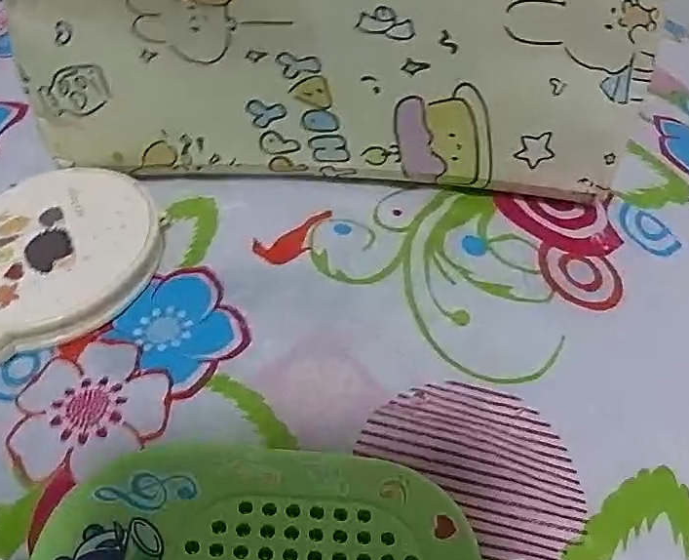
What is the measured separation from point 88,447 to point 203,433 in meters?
0.028

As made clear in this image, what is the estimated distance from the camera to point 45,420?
5.11 inches

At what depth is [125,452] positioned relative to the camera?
0.126m

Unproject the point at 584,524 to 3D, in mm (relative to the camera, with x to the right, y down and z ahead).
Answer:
(58, 53, 124)

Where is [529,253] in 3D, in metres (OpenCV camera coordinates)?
(0.060, -0.010, 0.188)

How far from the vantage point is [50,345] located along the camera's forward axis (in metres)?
0.146

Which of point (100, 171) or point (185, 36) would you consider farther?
point (100, 171)

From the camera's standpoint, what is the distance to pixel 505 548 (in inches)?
4.66

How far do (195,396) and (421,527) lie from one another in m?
0.062

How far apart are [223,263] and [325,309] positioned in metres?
0.034

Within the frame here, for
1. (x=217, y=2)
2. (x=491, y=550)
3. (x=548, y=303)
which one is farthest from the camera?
(x=548, y=303)

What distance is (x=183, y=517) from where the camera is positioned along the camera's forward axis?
0.350 ft

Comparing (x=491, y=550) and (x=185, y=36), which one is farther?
(x=185, y=36)

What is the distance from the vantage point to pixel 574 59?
6.52 inches

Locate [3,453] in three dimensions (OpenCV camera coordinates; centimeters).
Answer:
(-8.1, 3.9, 12.2)

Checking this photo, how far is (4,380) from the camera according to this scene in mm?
138

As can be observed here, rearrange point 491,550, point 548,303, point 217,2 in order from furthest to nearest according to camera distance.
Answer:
point 548,303 → point 217,2 → point 491,550

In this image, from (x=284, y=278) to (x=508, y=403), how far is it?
70 millimetres

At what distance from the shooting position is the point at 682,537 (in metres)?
0.123

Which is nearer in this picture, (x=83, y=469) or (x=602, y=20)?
(x=83, y=469)

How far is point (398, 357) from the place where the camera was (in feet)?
0.502

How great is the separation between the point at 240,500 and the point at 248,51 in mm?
123

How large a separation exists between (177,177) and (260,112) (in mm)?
41
